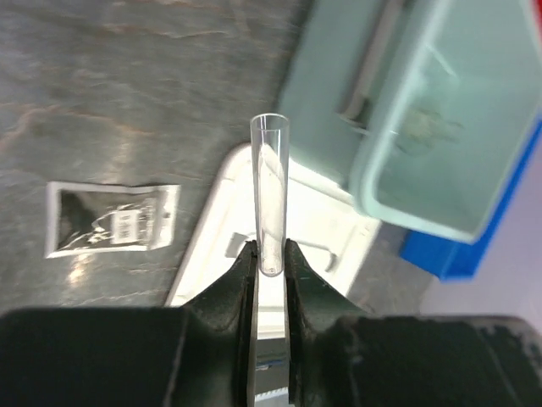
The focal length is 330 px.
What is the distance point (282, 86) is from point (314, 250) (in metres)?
0.22

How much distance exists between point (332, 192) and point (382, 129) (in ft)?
0.68

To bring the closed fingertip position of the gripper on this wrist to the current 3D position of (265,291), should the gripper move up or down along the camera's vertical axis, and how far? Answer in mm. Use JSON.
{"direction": "down", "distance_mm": 87}

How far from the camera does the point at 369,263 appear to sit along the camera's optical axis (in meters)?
0.57

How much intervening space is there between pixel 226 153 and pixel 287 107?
71mm

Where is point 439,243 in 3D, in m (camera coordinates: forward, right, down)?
(0.573, 0.284, 0.068)

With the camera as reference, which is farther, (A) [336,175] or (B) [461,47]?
(B) [461,47]

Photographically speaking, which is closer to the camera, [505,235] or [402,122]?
[402,122]

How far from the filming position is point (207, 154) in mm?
302

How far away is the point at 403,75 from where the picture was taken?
205mm

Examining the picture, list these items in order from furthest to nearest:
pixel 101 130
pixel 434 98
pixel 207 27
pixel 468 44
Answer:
1. pixel 434 98
2. pixel 468 44
3. pixel 207 27
4. pixel 101 130

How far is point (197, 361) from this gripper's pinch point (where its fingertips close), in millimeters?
116

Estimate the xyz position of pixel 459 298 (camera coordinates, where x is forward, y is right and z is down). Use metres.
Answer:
(0.786, 0.438, 0.225)

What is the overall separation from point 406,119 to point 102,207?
30.7cm

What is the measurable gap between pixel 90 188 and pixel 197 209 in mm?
95

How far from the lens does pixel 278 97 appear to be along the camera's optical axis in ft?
1.07

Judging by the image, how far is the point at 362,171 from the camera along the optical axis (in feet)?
0.70

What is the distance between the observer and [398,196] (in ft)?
1.55

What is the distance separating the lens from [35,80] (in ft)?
0.68

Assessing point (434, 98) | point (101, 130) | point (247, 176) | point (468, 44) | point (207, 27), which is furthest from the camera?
point (434, 98)

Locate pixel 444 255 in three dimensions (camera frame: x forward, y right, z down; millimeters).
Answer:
(565, 288, 88)

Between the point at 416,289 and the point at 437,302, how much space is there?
120mm

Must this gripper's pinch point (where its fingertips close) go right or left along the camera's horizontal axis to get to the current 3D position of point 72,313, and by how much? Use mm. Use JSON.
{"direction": "left", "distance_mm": 19}

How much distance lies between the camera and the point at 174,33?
0.814 ft

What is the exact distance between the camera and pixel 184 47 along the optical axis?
0.26 m

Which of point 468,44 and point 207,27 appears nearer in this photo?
point 207,27

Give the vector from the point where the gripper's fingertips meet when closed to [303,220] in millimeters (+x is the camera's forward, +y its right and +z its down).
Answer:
(262, 36, 0)
